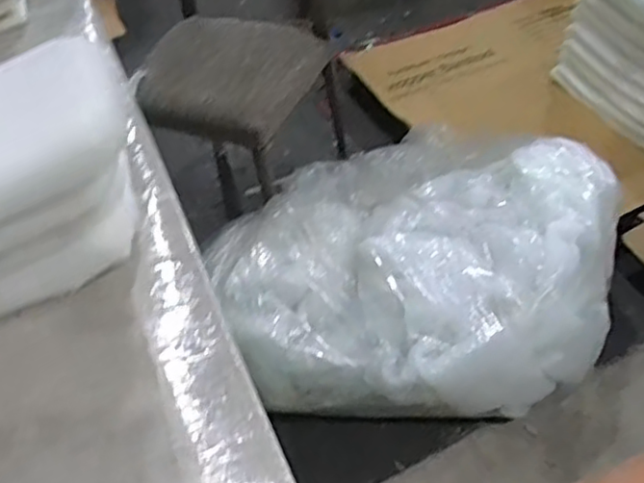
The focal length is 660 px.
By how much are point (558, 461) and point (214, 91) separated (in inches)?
43.11

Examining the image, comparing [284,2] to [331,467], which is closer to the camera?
[331,467]

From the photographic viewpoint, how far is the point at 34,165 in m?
0.680

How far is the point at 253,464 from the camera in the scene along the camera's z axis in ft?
2.286

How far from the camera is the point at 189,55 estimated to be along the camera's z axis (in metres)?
1.646

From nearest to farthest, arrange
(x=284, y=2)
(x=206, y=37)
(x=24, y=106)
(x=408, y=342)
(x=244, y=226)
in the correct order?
(x=24, y=106) < (x=408, y=342) < (x=244, y=226) < (x=206, y=37) < (x=284, y=2)

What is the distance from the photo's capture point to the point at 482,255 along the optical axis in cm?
134.4

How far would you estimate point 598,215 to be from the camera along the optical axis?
1.340m

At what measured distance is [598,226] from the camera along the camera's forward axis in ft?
4.401

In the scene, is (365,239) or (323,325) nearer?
(323,325)

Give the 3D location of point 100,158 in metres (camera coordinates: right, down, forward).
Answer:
(-0.231, -0.087, 0.680)

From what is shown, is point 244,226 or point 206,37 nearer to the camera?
point 244,226

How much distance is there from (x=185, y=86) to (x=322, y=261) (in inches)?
20.54

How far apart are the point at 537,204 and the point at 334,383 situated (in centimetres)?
56.9

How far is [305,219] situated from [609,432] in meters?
0.817

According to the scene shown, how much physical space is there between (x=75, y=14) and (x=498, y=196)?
98.4 centimetres

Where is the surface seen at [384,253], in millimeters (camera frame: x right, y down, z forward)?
(133, 26, 1418)

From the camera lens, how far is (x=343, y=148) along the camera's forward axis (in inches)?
81.64

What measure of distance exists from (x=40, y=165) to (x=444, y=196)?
3.521 feet

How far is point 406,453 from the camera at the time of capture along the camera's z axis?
1439 millimetres

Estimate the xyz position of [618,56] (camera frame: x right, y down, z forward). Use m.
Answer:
(0.826, -0.517, 1.881)

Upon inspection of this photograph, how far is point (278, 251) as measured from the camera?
1.466 meters

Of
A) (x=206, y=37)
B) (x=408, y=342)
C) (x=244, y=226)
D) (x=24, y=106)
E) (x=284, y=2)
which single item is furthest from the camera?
(x=284, y=2)
